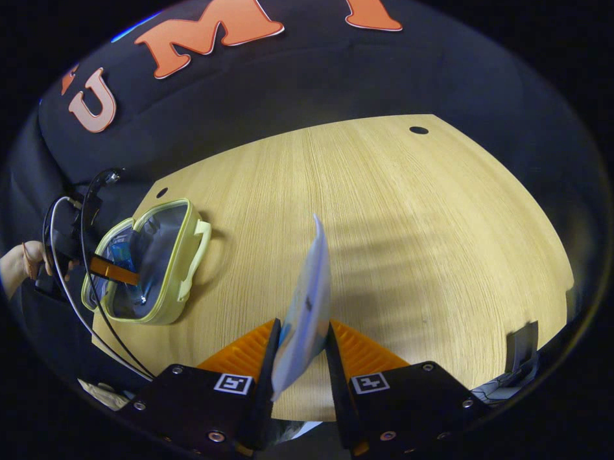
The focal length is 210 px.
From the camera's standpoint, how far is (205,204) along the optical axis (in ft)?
1.508

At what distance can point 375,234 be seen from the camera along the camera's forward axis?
0.974ft

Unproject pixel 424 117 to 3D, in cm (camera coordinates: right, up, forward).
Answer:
(37.9, 40.9, 49.5)

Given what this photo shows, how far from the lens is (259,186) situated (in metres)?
0.443

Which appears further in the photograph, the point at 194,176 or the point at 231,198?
the point at 194,176

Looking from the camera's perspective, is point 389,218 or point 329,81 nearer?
point 389,218

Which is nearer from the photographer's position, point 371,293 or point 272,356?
point 272,356

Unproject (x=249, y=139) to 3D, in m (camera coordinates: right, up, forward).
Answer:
(-0.178, 0.324, 0.581)

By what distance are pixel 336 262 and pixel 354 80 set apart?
1.733ft

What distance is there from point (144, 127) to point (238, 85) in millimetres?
343

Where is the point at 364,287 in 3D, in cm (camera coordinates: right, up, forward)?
(7.4, -8.3, 25.0)

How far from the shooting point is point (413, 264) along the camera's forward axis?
0.251 metres

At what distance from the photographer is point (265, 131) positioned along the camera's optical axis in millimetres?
558

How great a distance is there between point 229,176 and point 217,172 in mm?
77

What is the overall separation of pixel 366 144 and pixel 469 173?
0.255 meters

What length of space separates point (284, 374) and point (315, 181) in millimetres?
378

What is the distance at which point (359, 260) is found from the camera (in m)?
0.277

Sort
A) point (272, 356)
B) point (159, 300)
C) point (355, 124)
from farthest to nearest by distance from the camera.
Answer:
point (355, 124), point (159, 300), point (272, 356)

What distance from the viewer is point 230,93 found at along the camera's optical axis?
0.416 metres

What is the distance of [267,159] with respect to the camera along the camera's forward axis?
0.513 metres

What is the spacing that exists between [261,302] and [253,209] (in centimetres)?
21.1

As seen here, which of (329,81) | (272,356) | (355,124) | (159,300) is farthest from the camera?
(355,124)

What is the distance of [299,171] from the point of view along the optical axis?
1.448 ft
